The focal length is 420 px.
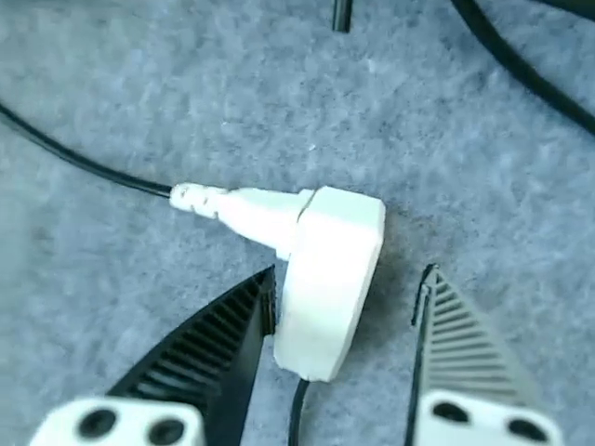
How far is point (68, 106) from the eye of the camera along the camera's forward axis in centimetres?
14.4

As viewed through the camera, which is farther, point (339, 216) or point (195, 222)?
point (195, 222)

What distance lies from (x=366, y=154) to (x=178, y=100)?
0.207 feet

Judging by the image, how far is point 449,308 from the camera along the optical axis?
0.351ft

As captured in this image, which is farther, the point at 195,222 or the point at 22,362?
the point at 22,362

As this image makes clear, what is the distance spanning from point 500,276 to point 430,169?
0.041 metres

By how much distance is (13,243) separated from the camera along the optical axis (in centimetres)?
16.3

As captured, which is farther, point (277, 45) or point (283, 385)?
point (283, 385)

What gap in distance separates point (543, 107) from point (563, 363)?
0.083 meters

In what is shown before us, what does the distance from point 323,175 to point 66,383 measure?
14.1 cm

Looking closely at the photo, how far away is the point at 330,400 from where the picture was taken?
6.17 inches

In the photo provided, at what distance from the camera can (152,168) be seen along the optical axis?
0.475 feet

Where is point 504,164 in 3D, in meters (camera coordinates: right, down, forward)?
(0.060, -0.017, 0.124)

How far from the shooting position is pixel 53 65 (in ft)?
0.464

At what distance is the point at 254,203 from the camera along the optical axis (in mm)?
126

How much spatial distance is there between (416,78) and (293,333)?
3.26 inches

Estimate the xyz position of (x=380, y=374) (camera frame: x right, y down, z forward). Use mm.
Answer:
(29, 54, 150)

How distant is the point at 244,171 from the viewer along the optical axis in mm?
139

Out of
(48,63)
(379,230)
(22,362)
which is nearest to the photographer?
(379,230)

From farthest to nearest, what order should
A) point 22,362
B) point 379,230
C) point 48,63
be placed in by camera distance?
point 22,362, point 48,63, point 379,230

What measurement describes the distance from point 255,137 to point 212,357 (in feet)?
0.233

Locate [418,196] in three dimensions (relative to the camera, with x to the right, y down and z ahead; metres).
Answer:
(0.037, -0.008, 0.131)

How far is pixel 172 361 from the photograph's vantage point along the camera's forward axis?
0.303ft
